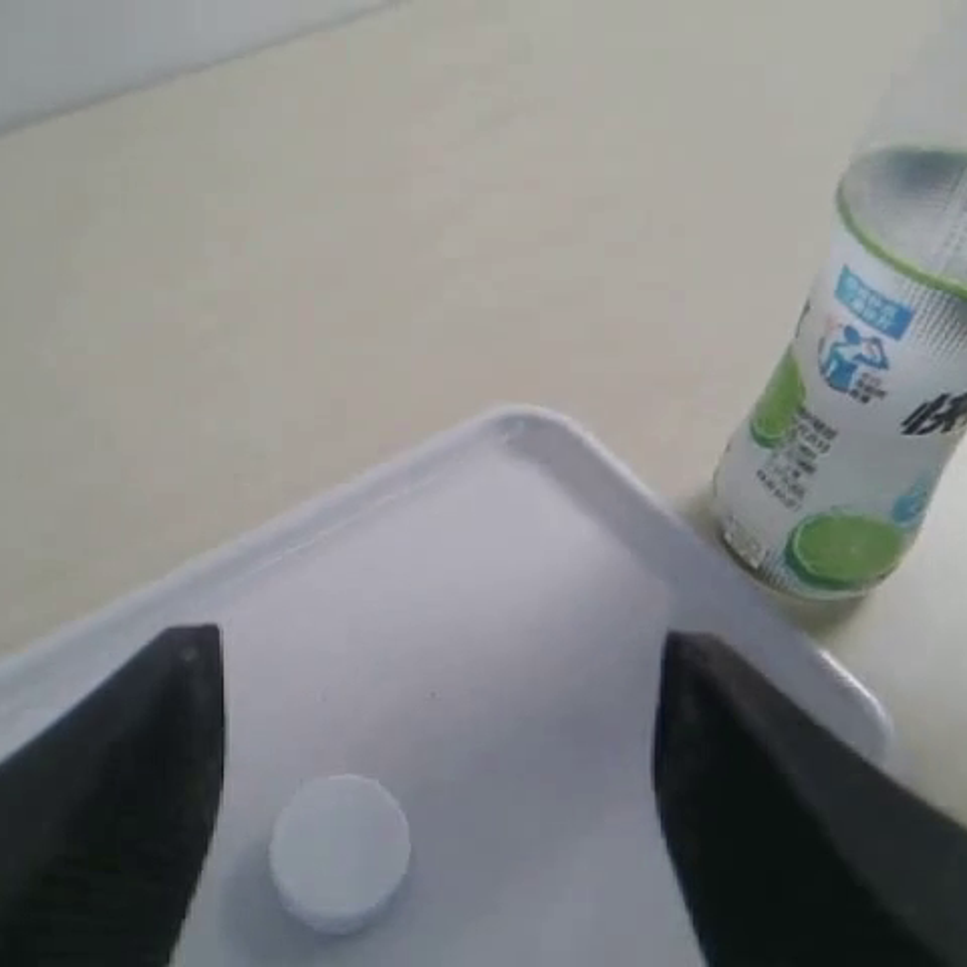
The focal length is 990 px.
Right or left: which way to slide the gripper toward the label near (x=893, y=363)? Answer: right
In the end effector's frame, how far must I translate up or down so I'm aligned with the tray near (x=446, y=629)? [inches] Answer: 4.3 in down
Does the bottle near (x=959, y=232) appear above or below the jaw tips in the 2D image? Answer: above
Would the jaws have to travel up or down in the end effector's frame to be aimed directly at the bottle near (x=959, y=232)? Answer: up
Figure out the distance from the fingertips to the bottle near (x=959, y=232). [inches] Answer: 7.6 in
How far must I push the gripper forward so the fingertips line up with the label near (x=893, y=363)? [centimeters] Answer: 16.1 cm
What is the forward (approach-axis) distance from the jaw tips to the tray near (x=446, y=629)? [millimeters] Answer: 196 mm
